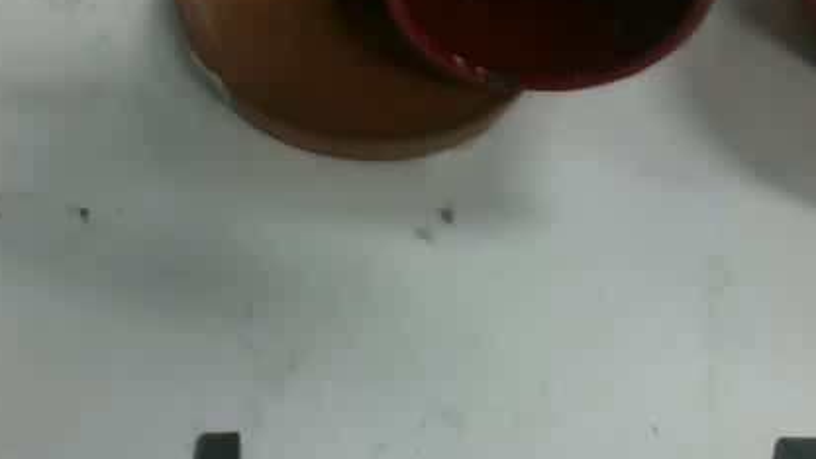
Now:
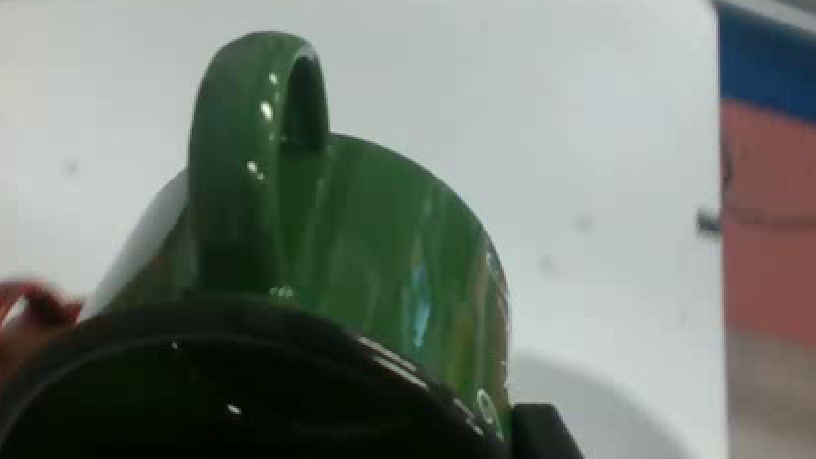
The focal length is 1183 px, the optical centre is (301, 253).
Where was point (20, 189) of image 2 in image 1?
out of view
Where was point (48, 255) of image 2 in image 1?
out of view
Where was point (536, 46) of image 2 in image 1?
out of view
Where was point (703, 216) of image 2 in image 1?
out of view
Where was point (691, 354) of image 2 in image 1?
out of view
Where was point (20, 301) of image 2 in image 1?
out of view
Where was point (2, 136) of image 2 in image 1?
out of view
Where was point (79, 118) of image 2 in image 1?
out of view
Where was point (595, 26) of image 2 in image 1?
out of view
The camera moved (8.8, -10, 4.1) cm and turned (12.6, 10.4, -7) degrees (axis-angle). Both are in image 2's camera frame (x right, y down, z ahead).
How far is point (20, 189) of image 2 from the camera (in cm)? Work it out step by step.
In image 1: out of view, so can't triangulate
Depth by eye ~ 54.7 cm
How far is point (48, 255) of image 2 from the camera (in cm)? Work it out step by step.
In image 1: out of view, so can't triangulate
Depth by eye ~ 52.9 cm
